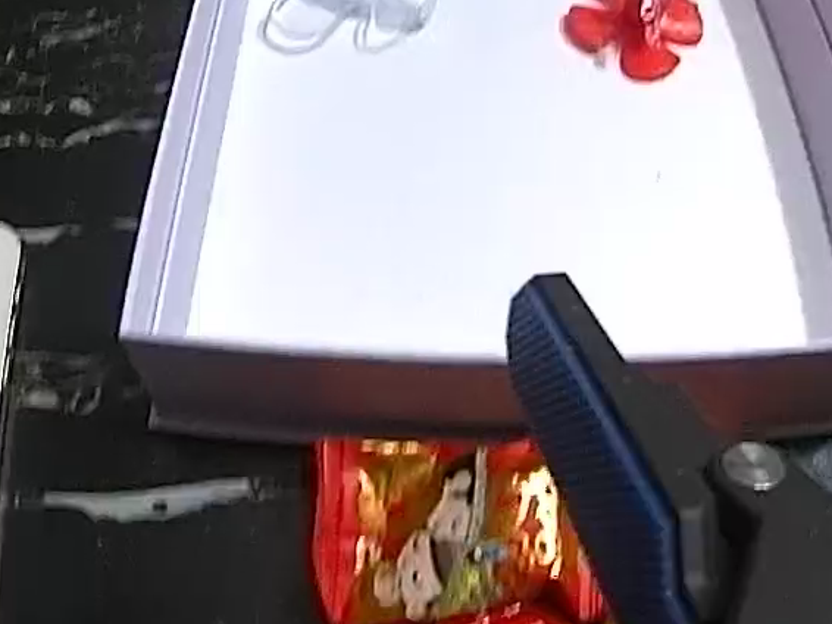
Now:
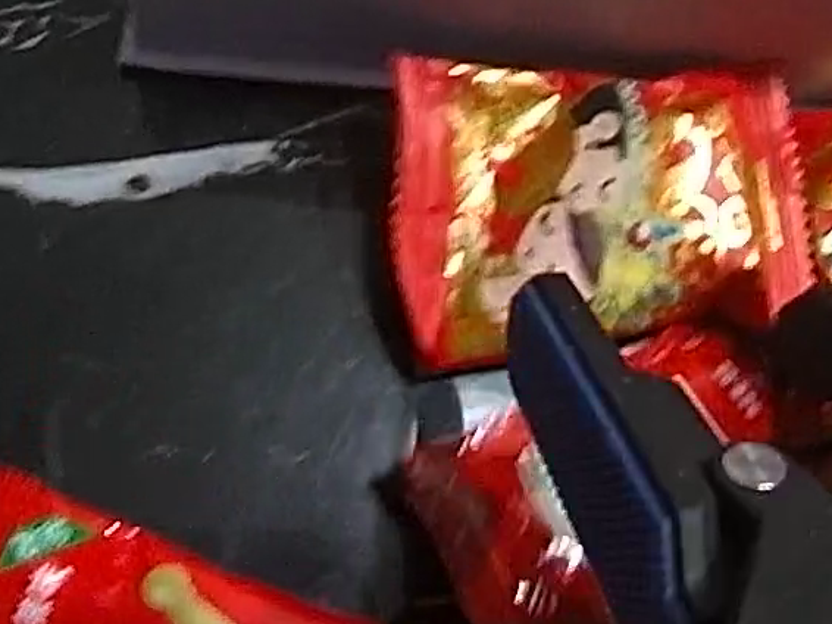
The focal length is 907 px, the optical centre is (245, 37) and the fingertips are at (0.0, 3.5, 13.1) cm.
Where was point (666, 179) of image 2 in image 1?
[497, 518]
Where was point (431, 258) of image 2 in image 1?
[341, 563]
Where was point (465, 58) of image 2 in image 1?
[374, 435]
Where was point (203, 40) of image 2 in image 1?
[203, 413]
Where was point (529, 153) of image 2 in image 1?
[411, 497]
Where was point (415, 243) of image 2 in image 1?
[329, 554]
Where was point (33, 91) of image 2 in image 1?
[91, 441]
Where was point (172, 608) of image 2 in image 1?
out of view
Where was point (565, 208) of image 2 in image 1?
[429, 535]
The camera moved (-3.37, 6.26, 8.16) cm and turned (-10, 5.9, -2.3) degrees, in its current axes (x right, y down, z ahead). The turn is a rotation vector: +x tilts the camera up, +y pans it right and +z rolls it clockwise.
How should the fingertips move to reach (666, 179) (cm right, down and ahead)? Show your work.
Same point in image 1: (497, 518)
Lens distortion: large, but it mostly cancels out here
Without the rotation = (497, 518) rotated by (10, -5.9, 2.3) degrees = (370, 330)
Parallax in x = 370 - 666 = -296 px
Pixels from centre = 370 - 245 = 125 px
Depth = (focal length * move right - pixels from centre * move ahead) / parallax = (907 * (-3.37) - 125 * 8.16) / (-296) = (-3056.59 - 1020) / (-296) = -4076.59 / (-296) = 13.8 cm
Right of the camera ≈ 7.0 cm
Down from the camera ≈ 2.4 cm
Offset = (right, down, depth) - fingertips = (7.0, 2.4, 13.8) - (0.0, 3.5, 13.1) = (7.0, -1.1, 0.7) cm
Between the fingers? no
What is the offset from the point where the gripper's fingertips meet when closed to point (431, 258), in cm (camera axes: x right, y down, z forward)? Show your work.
Same point in image 1: (341, 563)
Lens distortion: large, but it mostly cancels out here
Without the rotation = (341, 563) rotated by (10, -5.9, 2.3) degrees = (227, 369)
Parallax in x = 227 - 431 = -204 px
Pixels from centre = 227 - 245 = -18 px
Depth = (focal length * move right - pixels from centre * move ahead) / parallax = (907 * (-3.37) - (-18) * 8.16) / (-204) = (-3056.59 - (-146.88)) / (-204) = -2909.71 / (-204) = 14.3 cm
Right of the camera = (x - centre x) * depth / focal length = (431 - 245) * 14.3 / 907 = 2.9 cm
Down from the camera = (y - centre y) * depth / focal length = (258 - 37) * 14.3 / 907 = 3.5 cm
Offset = (right, down, depth) - fingertips = (2.9, 3.5, 14.3) - (0.0, 3.5, 13.1) = (2.9, 0.0, 1.2) cm
Between the fingers? maybe
